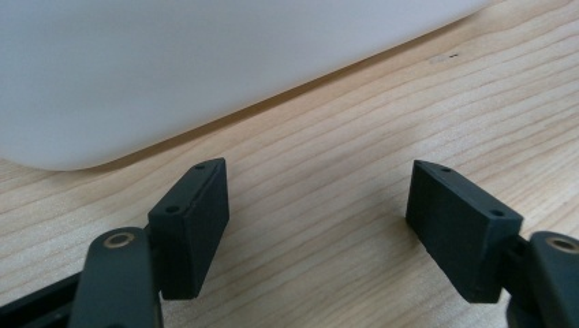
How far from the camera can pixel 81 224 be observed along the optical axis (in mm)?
103

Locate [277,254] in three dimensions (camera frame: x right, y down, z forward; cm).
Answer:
(-0.3, 3.0, 9.8)

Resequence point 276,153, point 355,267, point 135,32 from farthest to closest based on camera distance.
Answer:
1. point 276,153
2. point 355,267
3. point 135,32

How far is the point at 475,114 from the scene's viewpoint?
12.7cm

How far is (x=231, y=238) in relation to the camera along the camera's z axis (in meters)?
0.101

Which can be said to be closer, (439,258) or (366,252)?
(439,258)

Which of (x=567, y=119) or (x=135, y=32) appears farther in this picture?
(x=567, y=119)

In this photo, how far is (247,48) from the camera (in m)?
0.095

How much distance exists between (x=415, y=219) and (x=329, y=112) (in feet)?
0.185

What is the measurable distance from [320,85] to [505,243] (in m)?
0.097

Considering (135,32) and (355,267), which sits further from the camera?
(355,267)

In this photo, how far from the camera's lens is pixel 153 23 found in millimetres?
75

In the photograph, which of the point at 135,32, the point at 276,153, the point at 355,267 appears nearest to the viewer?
the point at 135,32

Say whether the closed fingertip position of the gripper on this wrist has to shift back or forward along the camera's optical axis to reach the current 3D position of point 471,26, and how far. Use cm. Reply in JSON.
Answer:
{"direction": "forward", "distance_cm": 4.5}

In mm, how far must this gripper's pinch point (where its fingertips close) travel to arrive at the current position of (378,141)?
32

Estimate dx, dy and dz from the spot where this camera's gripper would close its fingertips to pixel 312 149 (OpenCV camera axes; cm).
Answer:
(-0.1, -1.2, 0.6)

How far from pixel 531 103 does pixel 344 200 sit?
3.91 inches

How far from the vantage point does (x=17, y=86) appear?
2.87 inches

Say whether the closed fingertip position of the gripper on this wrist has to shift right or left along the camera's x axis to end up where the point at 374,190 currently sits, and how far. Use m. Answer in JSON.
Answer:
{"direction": "right", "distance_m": 0.021}

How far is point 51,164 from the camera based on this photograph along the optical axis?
0.320 feet

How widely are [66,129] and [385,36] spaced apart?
12.3 centimetres

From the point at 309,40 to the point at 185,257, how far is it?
8.2cm

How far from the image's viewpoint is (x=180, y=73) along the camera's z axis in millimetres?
91

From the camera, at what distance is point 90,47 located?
0.238ft

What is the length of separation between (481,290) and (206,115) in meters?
0.097

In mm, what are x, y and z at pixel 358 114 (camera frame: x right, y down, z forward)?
(30, -21, 128)

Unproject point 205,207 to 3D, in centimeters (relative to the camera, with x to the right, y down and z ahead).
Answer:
(-2.1, 1.1, 7.5)
